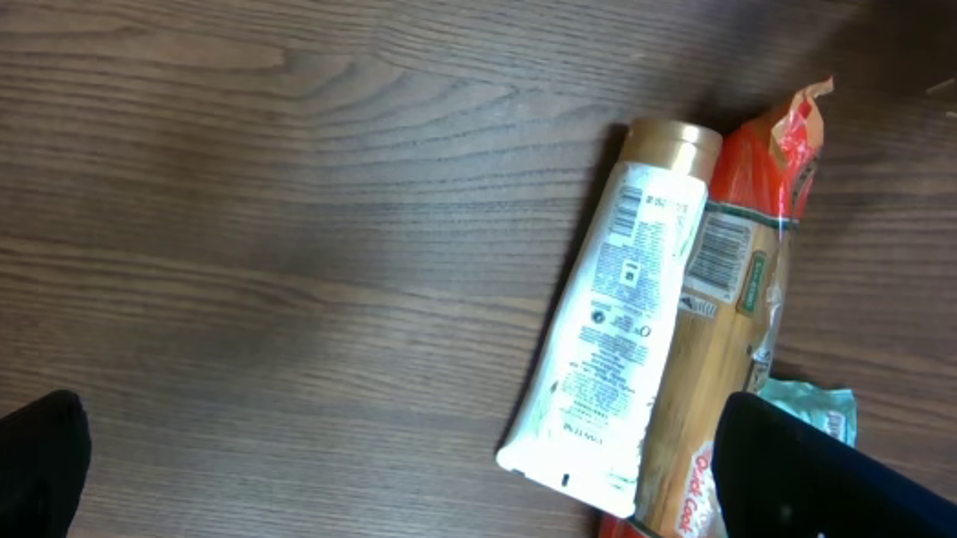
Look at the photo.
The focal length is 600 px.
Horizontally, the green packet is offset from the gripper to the right.
